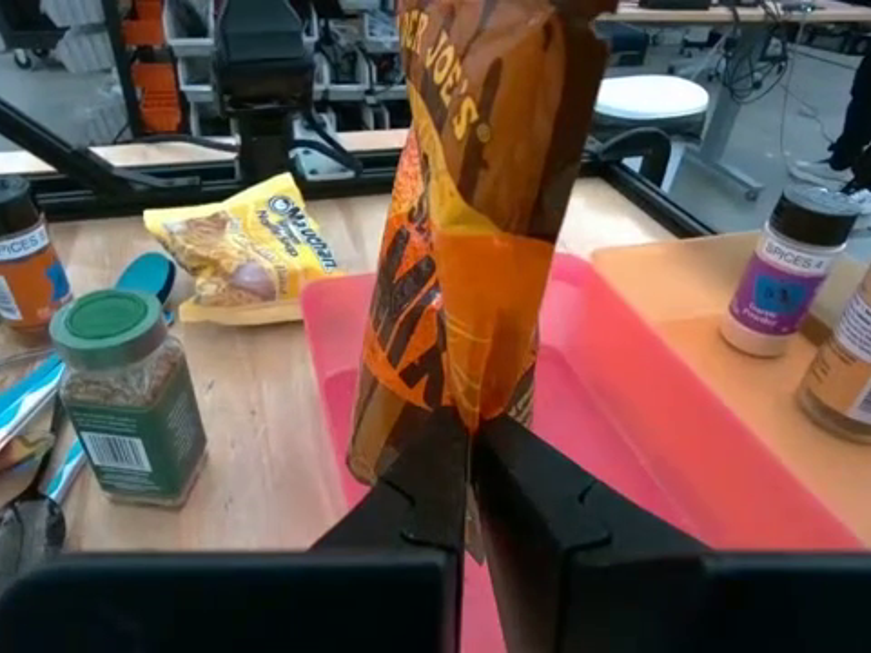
Q1. Can you estimate how wide the small bottle @ (808, 227) actually is? [cm]
A1. 4.4cm.

Q2. Guess the length of the small bottle @ (808, 227). [cm]
A2. 11.4cm.

